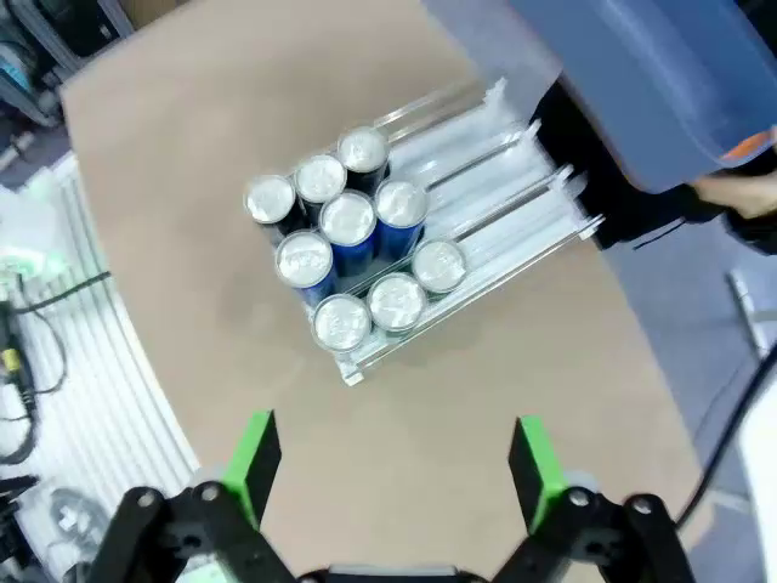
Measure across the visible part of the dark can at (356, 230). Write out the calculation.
Physical size ≈ 4.5 cm
Opposite edges: (329, 241), (375, 223)
Apparent size = √((375 - 329)² + (241 - 223)²) = 49 px
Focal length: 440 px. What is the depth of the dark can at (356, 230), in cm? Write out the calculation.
Depth = focal length · physical size / apparent size = 440 · 4.5 / 49 = 40.4 cm
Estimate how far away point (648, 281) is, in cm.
150.0
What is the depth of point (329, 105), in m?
0.560
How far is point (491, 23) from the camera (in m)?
1.596
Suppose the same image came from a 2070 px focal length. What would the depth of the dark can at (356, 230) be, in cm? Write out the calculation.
Depth = focal length · physical size / apparent size = 2070 · 4.5 / 49 = 190.1 cm
